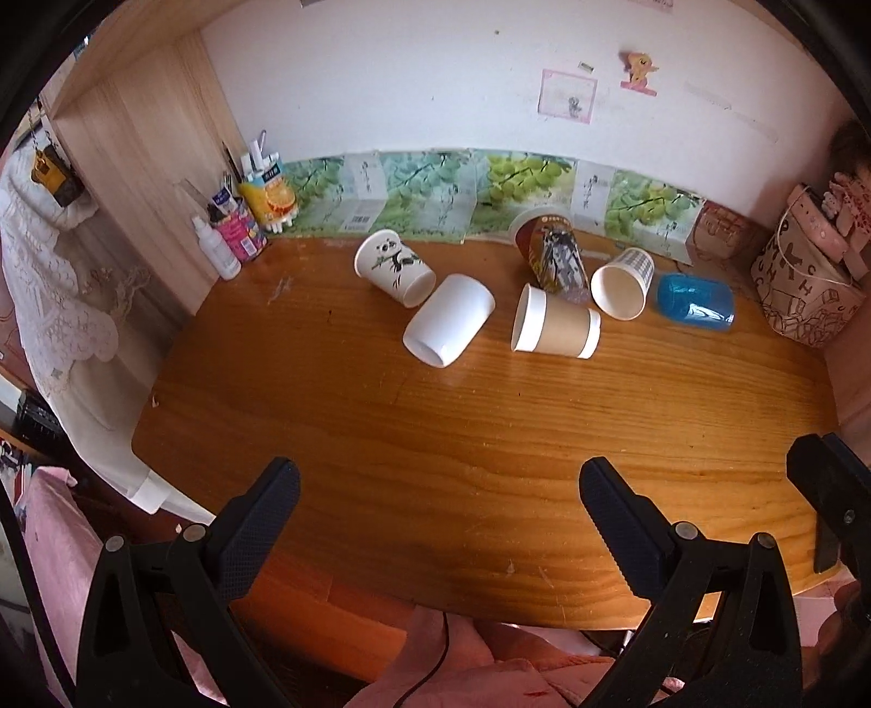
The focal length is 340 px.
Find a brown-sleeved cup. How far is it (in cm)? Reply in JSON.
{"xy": [555, 328], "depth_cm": 31.6}
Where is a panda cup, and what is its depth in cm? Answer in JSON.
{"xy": [396, 266], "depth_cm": 37.4}
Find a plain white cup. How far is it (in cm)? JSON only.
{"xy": [449, 327], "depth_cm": 33.2}
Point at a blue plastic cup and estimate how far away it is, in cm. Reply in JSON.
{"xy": [696, 300], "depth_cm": 32.4}
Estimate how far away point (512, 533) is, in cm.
27.7
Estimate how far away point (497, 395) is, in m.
0.347
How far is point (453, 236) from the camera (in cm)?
47.5
